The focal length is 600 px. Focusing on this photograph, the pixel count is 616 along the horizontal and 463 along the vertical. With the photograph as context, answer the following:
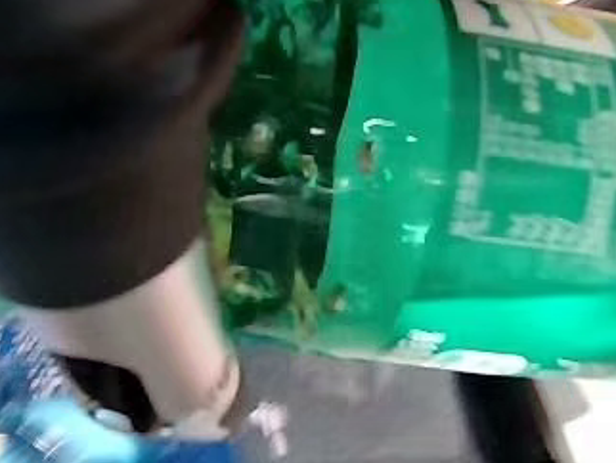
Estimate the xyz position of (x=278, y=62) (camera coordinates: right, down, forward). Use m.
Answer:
(-0.005, -0.026, 0.093)

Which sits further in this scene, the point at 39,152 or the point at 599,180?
the point at 599,180

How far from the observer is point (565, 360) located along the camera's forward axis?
11.2cm

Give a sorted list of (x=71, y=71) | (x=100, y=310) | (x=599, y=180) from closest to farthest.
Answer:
(x=71, y=71) → (x=100, y=310) → (x=599, y=180)

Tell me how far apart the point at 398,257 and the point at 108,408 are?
4.9 cm

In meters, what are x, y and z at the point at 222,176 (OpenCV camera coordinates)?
(-0.013, -0.008, 0.092)

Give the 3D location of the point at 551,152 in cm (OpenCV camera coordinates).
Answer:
(3.7, -1.2, 9.6)

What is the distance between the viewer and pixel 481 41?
0.099m

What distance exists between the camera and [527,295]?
0.104 metres

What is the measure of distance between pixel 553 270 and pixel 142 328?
0.066 meters

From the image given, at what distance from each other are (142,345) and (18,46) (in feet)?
0.142

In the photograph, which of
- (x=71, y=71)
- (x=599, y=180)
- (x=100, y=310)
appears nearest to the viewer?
(x=71, y=71)

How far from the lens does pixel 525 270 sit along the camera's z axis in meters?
0.101

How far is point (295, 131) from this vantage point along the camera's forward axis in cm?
9.2

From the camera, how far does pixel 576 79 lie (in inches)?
3.97

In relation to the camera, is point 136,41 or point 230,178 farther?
point 230,178

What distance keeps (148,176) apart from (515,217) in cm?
6.0

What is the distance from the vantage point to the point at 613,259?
10.2cm

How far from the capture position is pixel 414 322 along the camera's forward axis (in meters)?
0.103

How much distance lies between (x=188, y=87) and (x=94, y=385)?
0.047 m

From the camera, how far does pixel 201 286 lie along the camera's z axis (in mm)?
79

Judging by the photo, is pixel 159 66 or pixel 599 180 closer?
pixel 159 66
